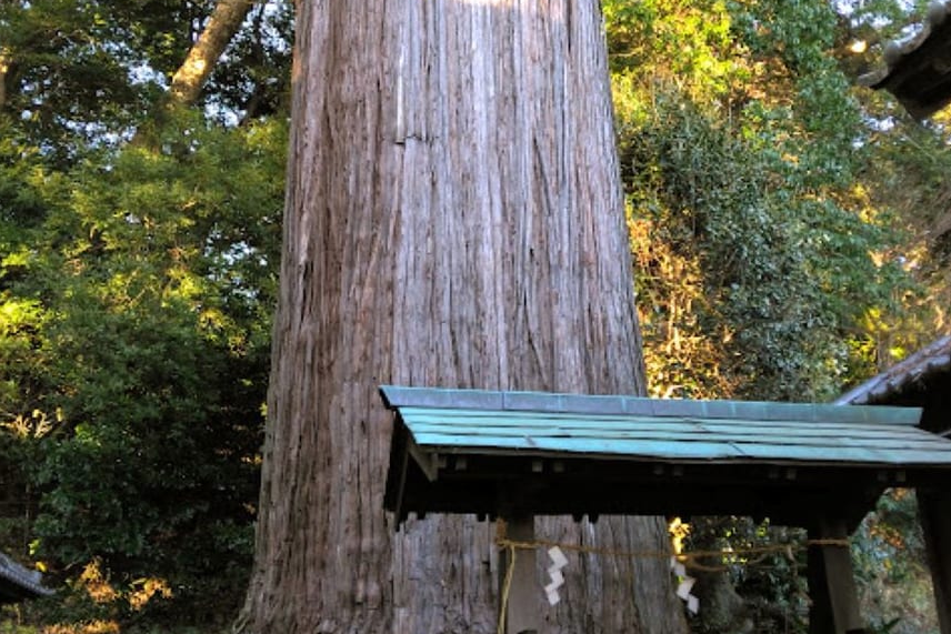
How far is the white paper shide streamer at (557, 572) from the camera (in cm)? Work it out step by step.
Endpoints: (558, 546), (554, 606)
Real size ≈ 15.9 cm
Size in the image = √((558 - 554)² + (606 - 546)²) = 60 px
Focal length ≈ 970 px
Depth = focal length · real size / size in the image = 970 · 15.9 / 60 = 257.1 cm
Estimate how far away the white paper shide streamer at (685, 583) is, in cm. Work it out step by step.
Endpoints: (678, 557), (691, 615)
Real size ≈ 18.6 cm
Size in the image = √((691 - 678)² + (615 - 557)²) = 59 px
Depth = focal length · real size / size in the image = 970 · 18.6 / 59 = 305.8 cm
